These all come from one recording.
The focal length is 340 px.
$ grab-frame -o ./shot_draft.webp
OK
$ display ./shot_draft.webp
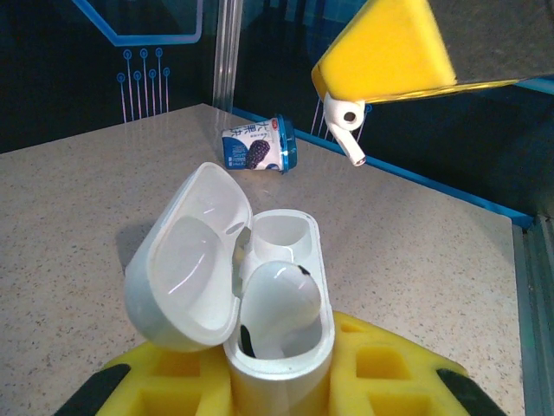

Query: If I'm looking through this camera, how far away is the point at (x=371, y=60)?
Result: 103 millimetres
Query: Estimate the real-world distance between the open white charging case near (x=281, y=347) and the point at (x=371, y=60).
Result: 87 millimetres
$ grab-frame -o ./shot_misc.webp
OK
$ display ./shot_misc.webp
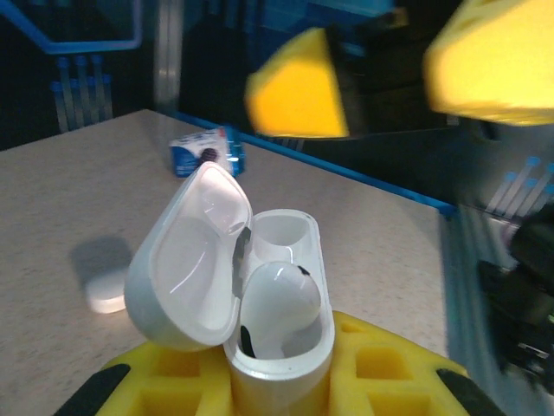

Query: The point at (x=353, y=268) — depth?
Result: 464 millimetres
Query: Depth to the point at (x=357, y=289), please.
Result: 430 millimetres
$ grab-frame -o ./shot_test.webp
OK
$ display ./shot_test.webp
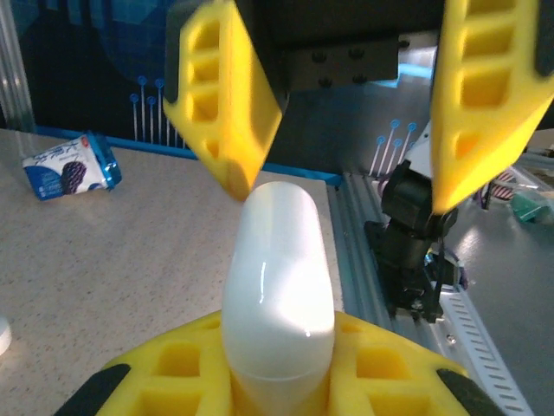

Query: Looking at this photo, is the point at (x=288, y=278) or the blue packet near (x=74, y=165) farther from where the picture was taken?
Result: The blue packet near (x=74, y=165)
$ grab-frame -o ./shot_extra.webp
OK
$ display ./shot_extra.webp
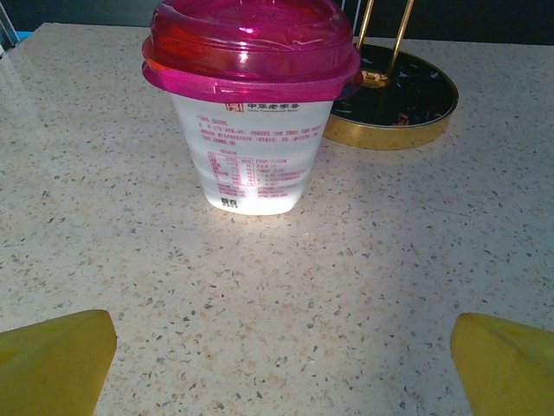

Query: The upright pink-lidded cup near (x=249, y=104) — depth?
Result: 142 millimetres
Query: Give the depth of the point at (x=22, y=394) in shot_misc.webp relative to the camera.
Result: 257 millimetres
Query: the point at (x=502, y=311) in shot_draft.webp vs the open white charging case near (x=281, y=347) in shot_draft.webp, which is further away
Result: The point at (x=502, y=311) in shot_draft.webp
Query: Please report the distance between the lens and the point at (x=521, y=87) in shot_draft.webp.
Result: 558 millimetres
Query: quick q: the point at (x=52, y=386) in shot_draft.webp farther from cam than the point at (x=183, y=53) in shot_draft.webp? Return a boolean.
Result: False
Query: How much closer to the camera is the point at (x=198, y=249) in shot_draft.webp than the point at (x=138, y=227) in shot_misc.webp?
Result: 379 millimetres
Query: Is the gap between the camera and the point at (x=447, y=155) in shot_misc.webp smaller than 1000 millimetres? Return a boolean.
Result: True
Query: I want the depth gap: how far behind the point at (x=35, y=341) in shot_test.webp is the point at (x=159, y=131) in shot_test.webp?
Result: 439 millimetres
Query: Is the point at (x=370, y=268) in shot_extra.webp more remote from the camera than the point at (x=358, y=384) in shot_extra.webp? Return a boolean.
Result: True
